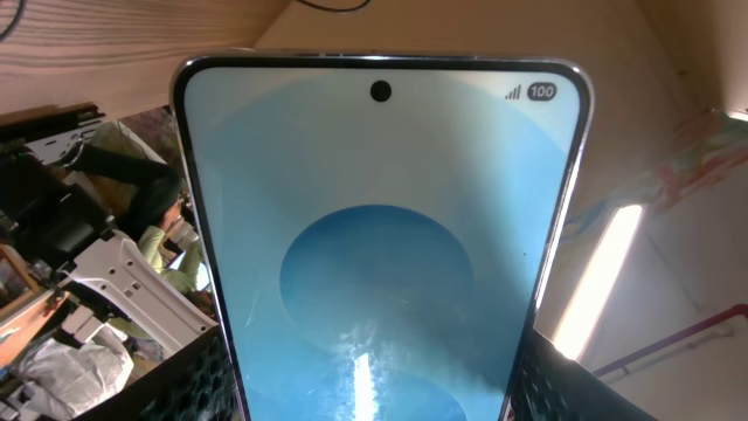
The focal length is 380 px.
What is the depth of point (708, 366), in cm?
198.6
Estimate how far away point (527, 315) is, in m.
0.084
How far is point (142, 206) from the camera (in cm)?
171.4
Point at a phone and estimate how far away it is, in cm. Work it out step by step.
Pixel: (382, 165)
Edge pixels: (201, 237), (558, 237)
Apparent size = 558 - 201 = 357 px
True size: about 7.3 cm
Distance = focal length * true size / apparent size = 380 * 7.3 / 357 = 7.8 cm
